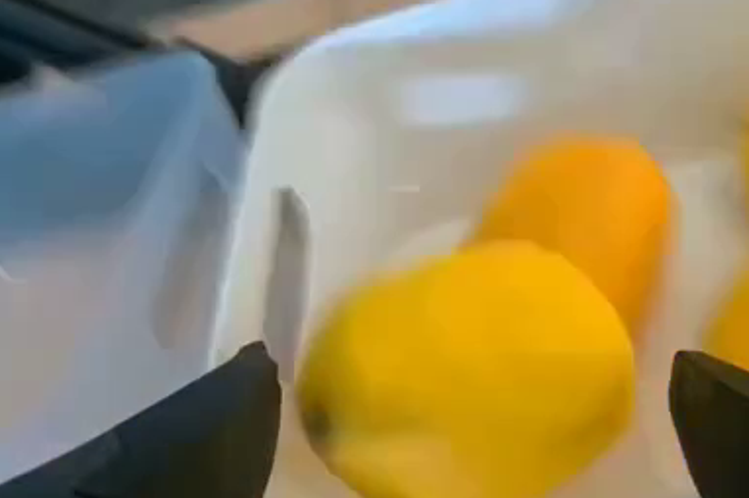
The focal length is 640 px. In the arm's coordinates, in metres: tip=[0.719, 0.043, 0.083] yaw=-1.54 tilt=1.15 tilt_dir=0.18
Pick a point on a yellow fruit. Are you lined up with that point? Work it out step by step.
Yellow fruit: at (465, 383)
Spot straight below the gripper: (509, 423)
Offset right in the image ≈ -0.007 m
Offset up in the image ≈ 0.007 m
Image right, in the arm's axes = (cos(yaw), sin(yaw)) = (cos(-1.54), sin(-1.54)) = (0.031, -1.000)
Image up, in the arm's axes = (-sin(yaw), cos(yaw)) = (1.000, 0.031)
Move = offset right × image right + offset up × image up = -0.007 × (0.031, -1.000) + 0.007 × (1.000, 0.031) = (0.007, 0.007) m
Goal = tip + move = (0.719, 0.043) + (0.007, 0.007) = (0.726, 0.050) m
Distance to move = √(0.007² + 0.007²) = 0.010 m
Lined up (within 0.02 m)? 0.010 < 0.02, so yes
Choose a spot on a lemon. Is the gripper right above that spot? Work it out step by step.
Lemon: at (583, 200)
Spot straight below the gripper: (509, 423)
Offset right in the image ≈ 0.024 m
Offset up in the image ≈ 0.061 m
Image right, in the arm's axes = (cos(yaw), sin(yaw)) = (cos(-1.54), sin(-1.54)) = (0.031, -1.000)
Image up, in the arm's axes = (-sin(yaw), cos(yaw)) = (1.000, 0.031)
Move = offset right × image right + offset up × image up = 0.024 × (0.031, -1.000) + 0.061 × (1.000, 0.031) = (0.062, -0.022) m
Goal = tip + move = (0.719, 0.043) + (0.062, -0.022) = (0.781, 0.021) m
Distance to move = √(0.062² + (-0.022)²) = 0.066 m
Lined up (within 0.02 m)? 0.066 ≥ 0.02, so no
